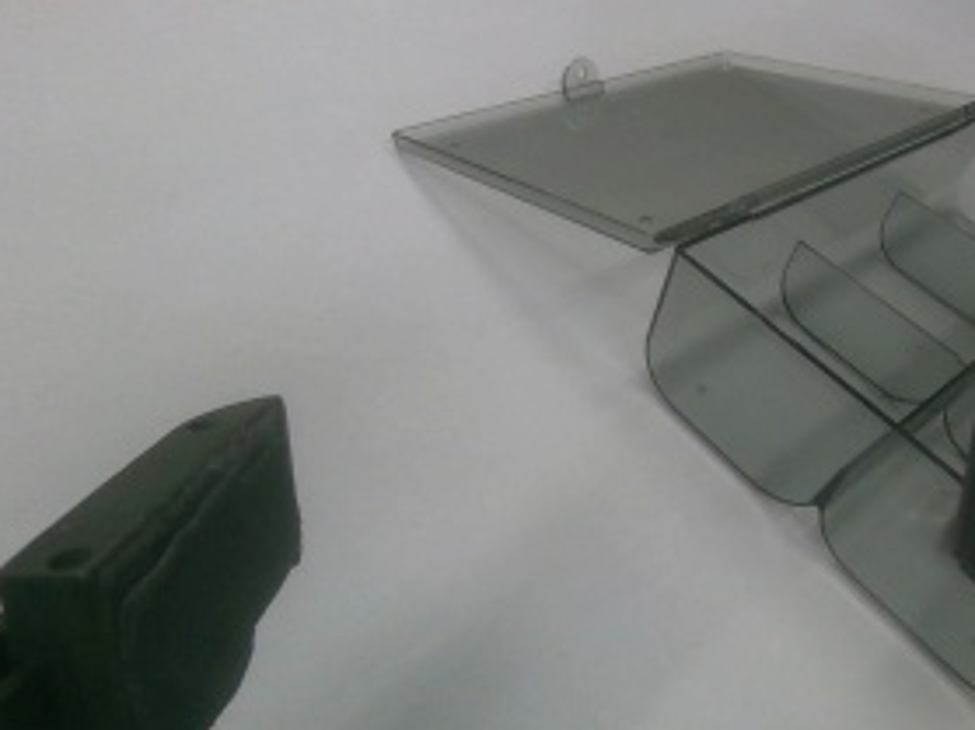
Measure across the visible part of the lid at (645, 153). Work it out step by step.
Real span ≈ 15.1 cm
Opposite edges: (439, 164), (911, 141)
Span in pixels = √((911 - 439)² + (164 - 141)²) = 473 px
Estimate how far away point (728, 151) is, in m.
0.30
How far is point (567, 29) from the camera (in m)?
0.35
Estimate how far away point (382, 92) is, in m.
0.28
